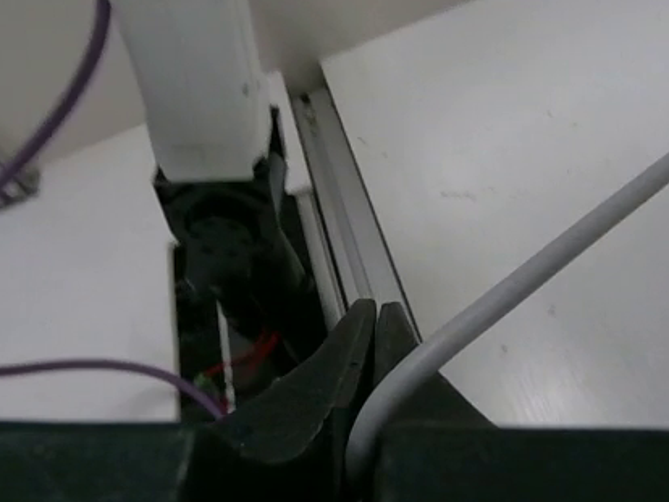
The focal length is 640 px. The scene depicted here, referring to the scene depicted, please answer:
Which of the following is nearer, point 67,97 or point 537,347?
point 67,97

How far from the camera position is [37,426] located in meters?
0.036

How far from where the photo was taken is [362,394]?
0.303ft

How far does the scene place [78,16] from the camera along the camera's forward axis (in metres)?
0.582

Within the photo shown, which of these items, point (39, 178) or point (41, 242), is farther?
point (39, 178)

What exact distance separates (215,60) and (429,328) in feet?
0.702

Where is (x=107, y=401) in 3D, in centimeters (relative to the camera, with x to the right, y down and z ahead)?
(-15.8, 10.5, 46.6)

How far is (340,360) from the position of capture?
105 millimetres

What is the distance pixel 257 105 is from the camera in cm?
33.0

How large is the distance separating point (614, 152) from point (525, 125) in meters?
0.079

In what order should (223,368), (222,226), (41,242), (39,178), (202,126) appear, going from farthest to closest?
(39,178)
(41,242)
(223,368)
(222,226)
(202,126)

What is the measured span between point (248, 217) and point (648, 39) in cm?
39.4

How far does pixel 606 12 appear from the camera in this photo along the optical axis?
56.2cm

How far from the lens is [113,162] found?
663 mm

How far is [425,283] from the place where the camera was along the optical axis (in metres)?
0.436

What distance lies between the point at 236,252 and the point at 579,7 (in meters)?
0.426

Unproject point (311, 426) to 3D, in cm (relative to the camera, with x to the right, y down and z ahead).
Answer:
(-0.3, 2.1, 7.9)
